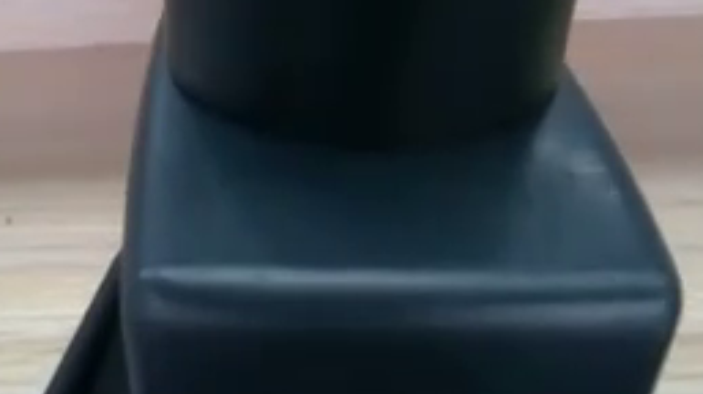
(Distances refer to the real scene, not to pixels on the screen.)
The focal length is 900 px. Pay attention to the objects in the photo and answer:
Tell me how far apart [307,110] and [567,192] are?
0.063 ft

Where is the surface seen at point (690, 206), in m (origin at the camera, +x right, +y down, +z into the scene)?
(0.109, 0.004, 0.303)

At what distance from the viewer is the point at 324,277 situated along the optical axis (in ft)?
0.18

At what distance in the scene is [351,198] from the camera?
0.06m

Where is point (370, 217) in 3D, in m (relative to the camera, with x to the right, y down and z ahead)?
(0.001, 0.002, 0.060)

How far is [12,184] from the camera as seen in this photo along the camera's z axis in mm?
336

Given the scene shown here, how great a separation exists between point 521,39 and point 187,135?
0.082 feet

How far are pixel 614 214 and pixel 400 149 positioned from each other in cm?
1.5

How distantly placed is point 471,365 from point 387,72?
0.068 ft

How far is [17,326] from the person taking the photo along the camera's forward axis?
0.26 metres

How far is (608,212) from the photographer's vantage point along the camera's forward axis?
0.208 ft

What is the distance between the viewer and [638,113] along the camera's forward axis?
356 mm

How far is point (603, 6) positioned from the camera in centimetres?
42.8

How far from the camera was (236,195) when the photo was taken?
0.06 metres

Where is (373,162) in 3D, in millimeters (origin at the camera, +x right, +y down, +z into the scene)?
(1, -2, 65)

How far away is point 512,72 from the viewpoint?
0.220ft
